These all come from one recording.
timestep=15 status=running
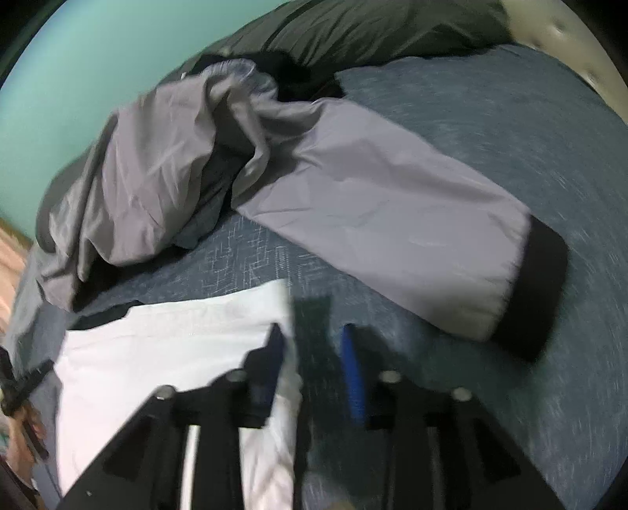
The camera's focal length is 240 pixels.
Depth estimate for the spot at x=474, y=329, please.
99 mm.
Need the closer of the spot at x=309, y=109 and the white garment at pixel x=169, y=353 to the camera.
The white garment at pixel x=169, y=353.
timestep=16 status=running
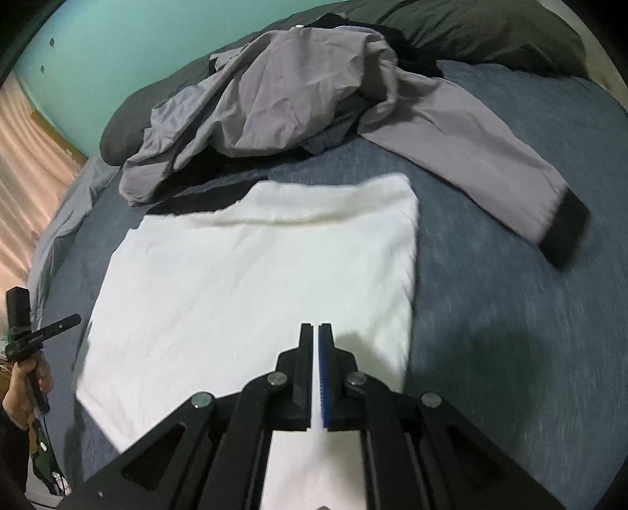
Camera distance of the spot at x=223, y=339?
181 mm.
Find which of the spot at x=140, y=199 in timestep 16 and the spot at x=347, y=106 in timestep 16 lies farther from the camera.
The spot at x=140, y=199 in timestep 16.
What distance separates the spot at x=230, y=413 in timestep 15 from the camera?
63 mm.
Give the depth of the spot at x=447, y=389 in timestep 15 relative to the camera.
99 mm.
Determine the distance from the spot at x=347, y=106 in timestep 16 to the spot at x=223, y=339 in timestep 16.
306 mm.
